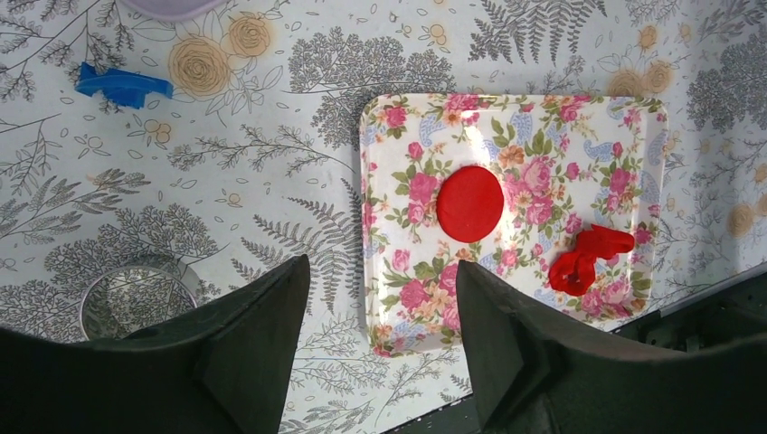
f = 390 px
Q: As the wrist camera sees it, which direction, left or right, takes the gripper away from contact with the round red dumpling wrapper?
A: left
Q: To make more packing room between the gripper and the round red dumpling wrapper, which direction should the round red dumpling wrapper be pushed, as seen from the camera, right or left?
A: right
